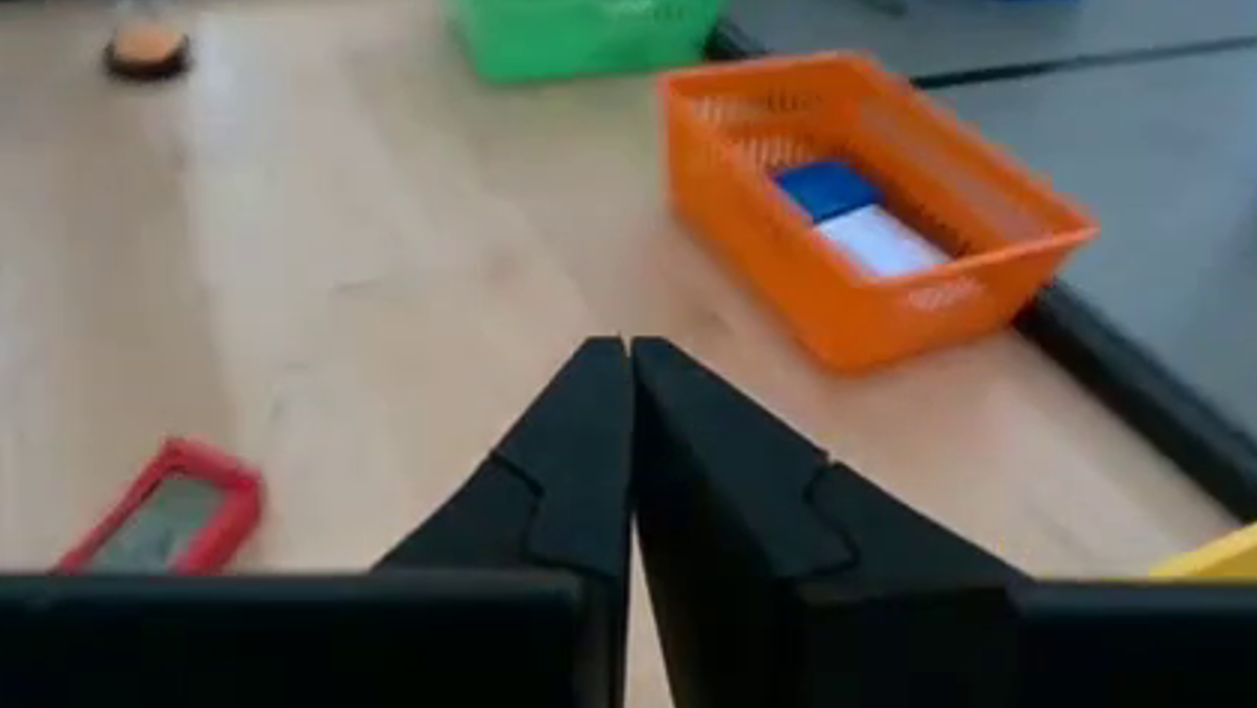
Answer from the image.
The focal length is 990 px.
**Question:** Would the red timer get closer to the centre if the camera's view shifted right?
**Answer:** No

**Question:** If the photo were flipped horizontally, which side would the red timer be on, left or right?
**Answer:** Right

